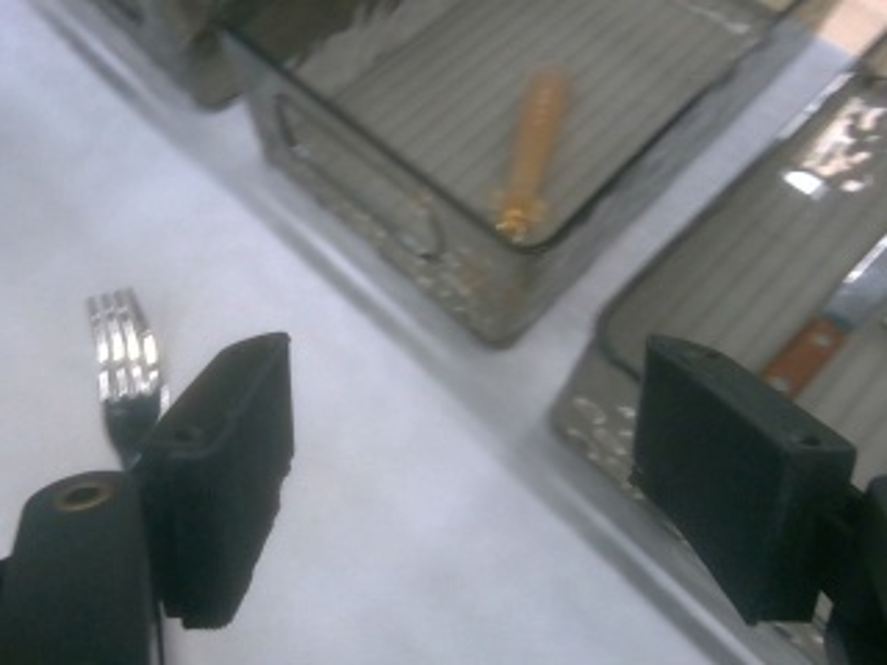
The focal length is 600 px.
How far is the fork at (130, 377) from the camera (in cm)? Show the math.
Physical size: about 2.4 cm
Opposite edges: (98, 382), (158, 373)
Apparent size = sqrt((158 - 98)^2 + (382 - 373)^2) = 61 px
Depth = focal length * physical size / apparent size = 600 * 2.4 / 61 = 23.6 cm
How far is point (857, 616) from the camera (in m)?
0.062
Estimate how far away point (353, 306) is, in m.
0.250
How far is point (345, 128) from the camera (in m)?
0.194
